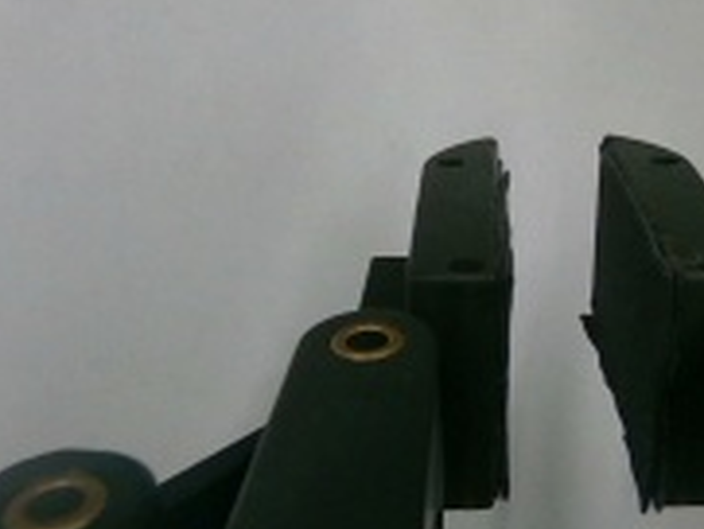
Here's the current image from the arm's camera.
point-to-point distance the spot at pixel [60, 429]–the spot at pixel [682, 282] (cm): 9.3
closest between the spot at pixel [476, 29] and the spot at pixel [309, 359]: spot at pixel [309, 359]
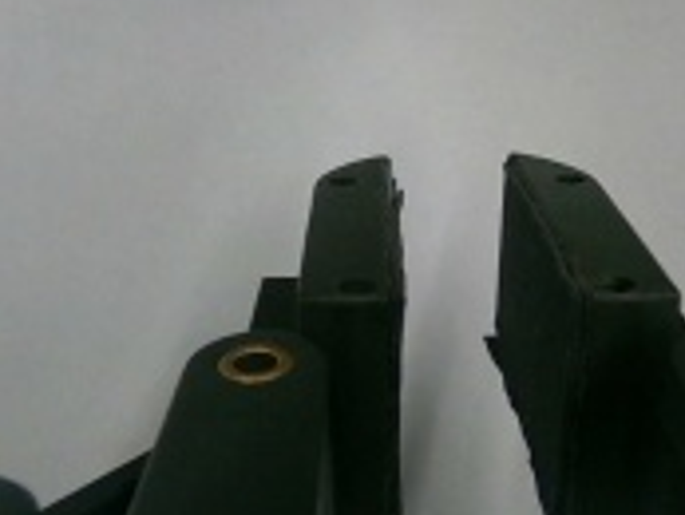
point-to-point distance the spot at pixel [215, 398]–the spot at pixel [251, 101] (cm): 8.5
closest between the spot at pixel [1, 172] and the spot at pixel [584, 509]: spot at pixel [584, 509]
